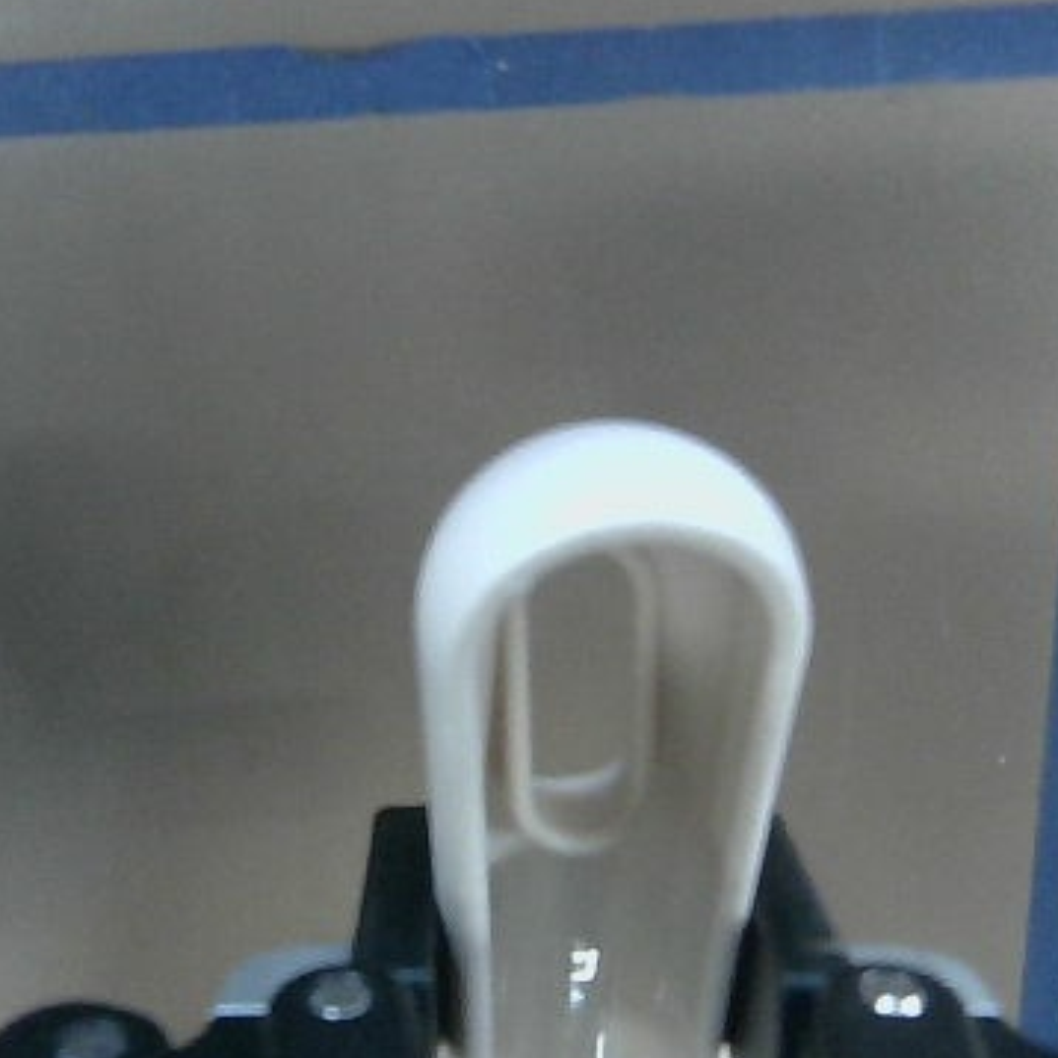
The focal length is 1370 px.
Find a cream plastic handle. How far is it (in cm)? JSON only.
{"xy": [595, 891], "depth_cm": 15.4}
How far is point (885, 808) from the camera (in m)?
0.229
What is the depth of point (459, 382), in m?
0.205
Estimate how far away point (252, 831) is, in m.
0.226
